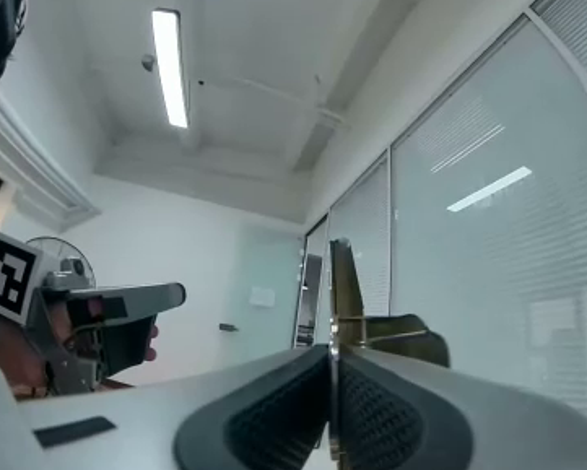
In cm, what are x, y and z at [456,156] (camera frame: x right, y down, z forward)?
(72.2, -35.3, 92.4)

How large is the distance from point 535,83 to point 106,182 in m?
4.52

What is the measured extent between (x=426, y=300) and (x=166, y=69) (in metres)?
2.52

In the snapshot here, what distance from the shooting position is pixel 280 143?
140.89 inches

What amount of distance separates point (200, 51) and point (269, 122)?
4.132 ft

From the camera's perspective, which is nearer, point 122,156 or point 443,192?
point 443,192

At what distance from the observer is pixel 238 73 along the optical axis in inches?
97.24

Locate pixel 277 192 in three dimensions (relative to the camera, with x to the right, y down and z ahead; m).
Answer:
(-0.260, -0.659, 3.811)

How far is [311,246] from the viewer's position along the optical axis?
3.40m

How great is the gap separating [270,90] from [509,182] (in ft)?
6.82

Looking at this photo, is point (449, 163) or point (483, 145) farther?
point (449, 163)

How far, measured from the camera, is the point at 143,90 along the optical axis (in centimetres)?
273.4

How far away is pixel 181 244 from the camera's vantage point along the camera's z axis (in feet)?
10.41

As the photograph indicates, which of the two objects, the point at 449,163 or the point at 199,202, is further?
the point at 199,202

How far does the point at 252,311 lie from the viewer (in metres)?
3.07

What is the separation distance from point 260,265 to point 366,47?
9.197 feet

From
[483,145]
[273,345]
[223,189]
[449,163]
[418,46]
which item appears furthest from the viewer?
[223,189]

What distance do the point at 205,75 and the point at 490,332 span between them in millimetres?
3333

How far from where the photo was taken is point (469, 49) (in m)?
0.84

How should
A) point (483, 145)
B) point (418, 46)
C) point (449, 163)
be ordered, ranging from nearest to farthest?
point (483, 145)
point (449, 163)
point (418, 46)

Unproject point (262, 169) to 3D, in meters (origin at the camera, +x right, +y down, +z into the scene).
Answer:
(-0.508, -1.042, 3.889)

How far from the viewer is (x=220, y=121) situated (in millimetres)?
3252

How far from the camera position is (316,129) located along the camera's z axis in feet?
10.43
